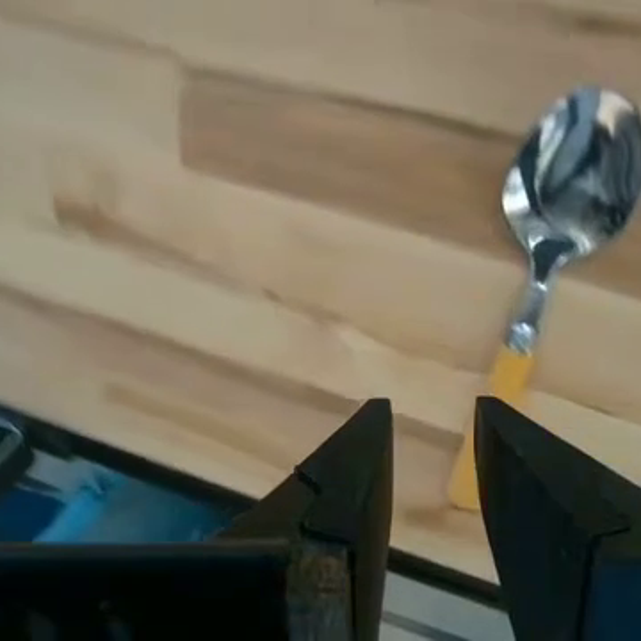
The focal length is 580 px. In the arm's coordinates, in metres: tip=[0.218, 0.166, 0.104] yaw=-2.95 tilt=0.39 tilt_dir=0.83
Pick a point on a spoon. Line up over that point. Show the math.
Spoon: pixel (574, 180)
Where the gripper would land: (515, 210)
Offset right in the picture ≈ 0.017 m
Offset up in the picture ≈ 0.013 m
Picture right, in the arm's axes = (cos(yaw), sin(yaw)) = (cos(-2.95), sin(-2.95)) = (-0.982, -0.190)
Picture up, in the arm's axes = (-sin(yaw), cos(yaw)) = (0.190, -0.982)
Move = offset right × picture right + offset up × picture up = 0.017 × (-0.982, -0.190) + 0.013 × (0.190, -0.982) = (-0.014, -0.016) m
Goal = tip + move = (0.218, 0.166) + (-0.014, -0.016) = (0.204, 0.150) m
Distance to move = √((-0.014)² + (-0.016)²) = 0.021 m
Already lined up (within 0.02 m)? 0.021 ≥ 0.02, so no
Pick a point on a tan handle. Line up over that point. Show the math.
Tan handle: pixel (513, 364)
Where the gripper would land: (515, 210)
Offset right in the picture ≈ 0.007 m
Offset up in the picture ≈ -0.064 m
Picture right, in the arm's axes = (cos(yaw), sin(yaw)) = (cos(-2.95), sin(-2.95)) = (-0.982, -0.190)
Picture up, in the arm's axes = (-sin(yaw), cos(yaw)) = (0.190, -0.982)
Move = offset right × picture right + offset up × picture up = 0.007 × (-0.982, -0.190) + (-0.064) × (0.190, -0.982) = (-0.019, 0.062) m
Goal = tip + move = (0.218, 0.166) + (-0.019, 0.062) = (0.199, 0.228) m
Distance to move = √((-0.019)² + 0.062²) = 0.065 m
Already lined up (within 0.02 m)? 0.065 ≥ 0.02, so no
